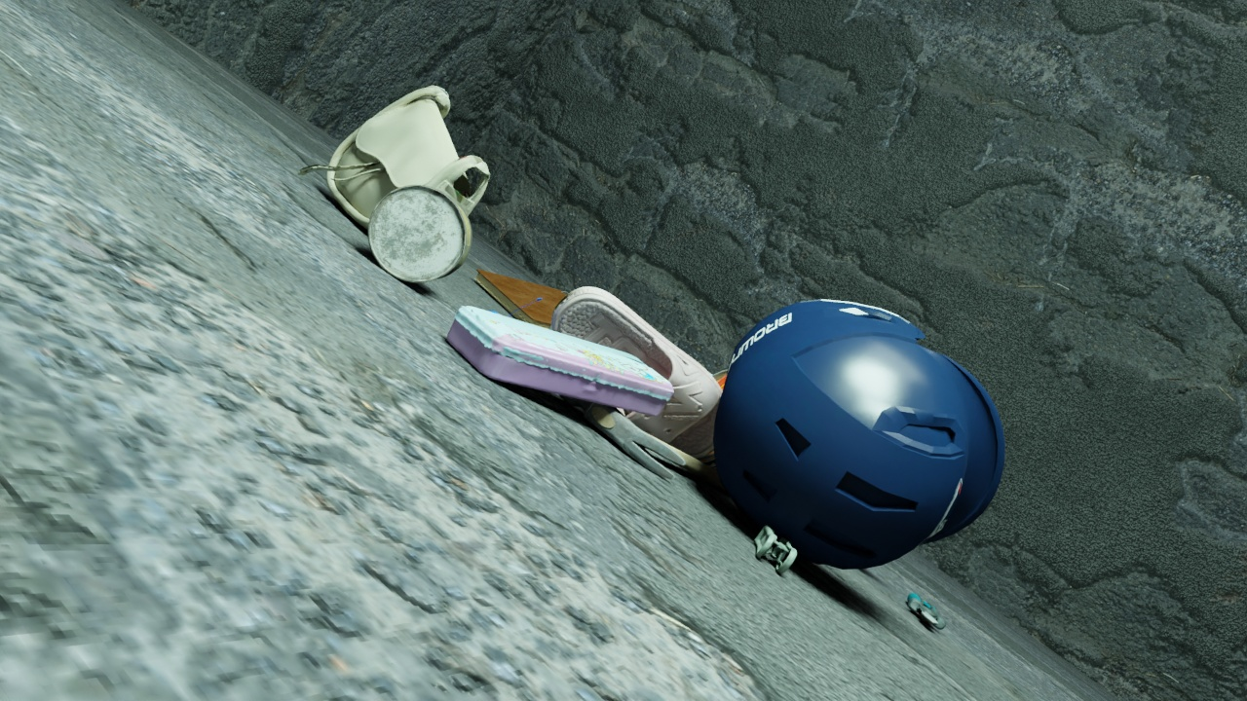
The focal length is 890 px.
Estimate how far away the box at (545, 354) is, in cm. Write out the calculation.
Edge pixels: (448, 332), (670, 399)
Real size ≈ 19.2 cm
Size in pixels = sqrt((670 - 448)^2 + (399 - 332)^2) = 232 px
Depth = focal length * real size / size in pixels = 890 * 19.2 / 232 = 73.7 cm
